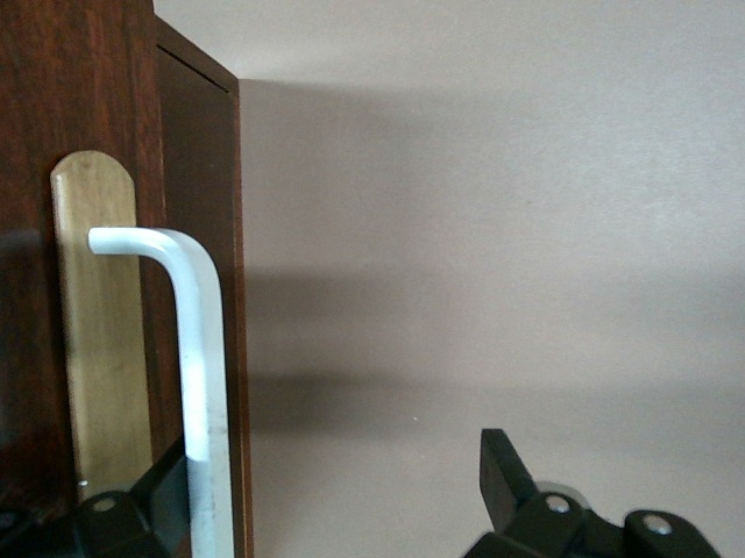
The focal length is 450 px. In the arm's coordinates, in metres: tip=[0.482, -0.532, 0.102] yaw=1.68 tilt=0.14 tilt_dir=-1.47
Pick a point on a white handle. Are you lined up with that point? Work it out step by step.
White handle: at (187, 262)
Where the gripper would land: (385, 369)
Offset right in the picture ≈ -0.033 m
Offset up in the picture ≈ 0.072 m
Picture right, in the arm's axes = (cos(yaw), sin(yaw)) = (cos(1.68), sin(1.68)) = (-0.109, 0.994)
Picture up, in the arm's axes = (-sin(yaw), cos(yaw)) = (-0.994, -0.109)
Move = offset right · picture right + offset up · picture up = -0.033 · (-0.109, 0.994) + 0.072 · (-0.994, -0.109) = (-0.068, -0.041) m
Target = tip + move = (0.482, -0.532) + (-0.068, -0.041) = (0.414, -0.573) m
Length of the move = √((-0.068)² + (-0.041)²) = 0.079 m
Lined up (within 0.02 m)? 0.079 ≥ 0.02, so no
